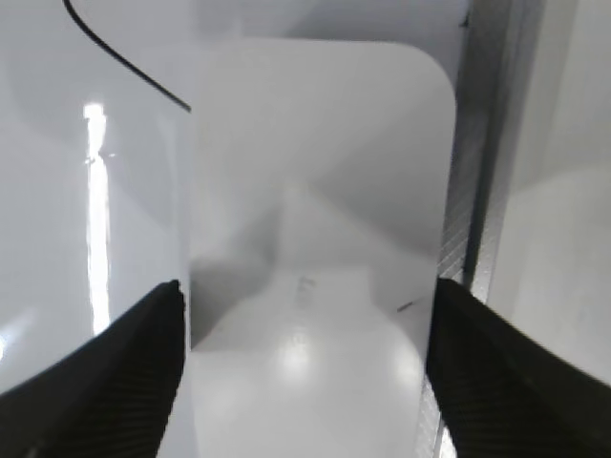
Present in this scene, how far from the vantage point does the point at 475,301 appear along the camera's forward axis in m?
0.103

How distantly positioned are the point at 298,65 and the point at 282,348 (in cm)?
6.7

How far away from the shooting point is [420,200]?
0.106 m

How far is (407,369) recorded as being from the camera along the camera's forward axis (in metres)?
0.116

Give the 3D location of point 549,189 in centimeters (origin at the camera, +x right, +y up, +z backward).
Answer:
(7.0, 0.6, -13.7)

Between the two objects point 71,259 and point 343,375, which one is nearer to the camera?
point 343,375

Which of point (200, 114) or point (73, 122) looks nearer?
point (200, 114)

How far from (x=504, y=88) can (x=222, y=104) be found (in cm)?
7.8

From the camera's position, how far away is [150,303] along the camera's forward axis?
102mm

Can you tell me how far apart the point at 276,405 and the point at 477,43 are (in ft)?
0.359

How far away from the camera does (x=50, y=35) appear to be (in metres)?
0.149

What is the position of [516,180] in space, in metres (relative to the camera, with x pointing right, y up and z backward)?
(0.061, 0.009, -0.138)

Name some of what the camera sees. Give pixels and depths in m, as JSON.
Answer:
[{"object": "eraser", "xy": [320, 219], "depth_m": 0.107}]

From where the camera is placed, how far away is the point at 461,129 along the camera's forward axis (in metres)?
0.134

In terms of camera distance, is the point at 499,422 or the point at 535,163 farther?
the point at 535,163

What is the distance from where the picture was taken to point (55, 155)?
160 mm

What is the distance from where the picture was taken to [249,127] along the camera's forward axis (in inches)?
4.10

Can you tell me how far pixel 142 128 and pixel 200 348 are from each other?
75 mm
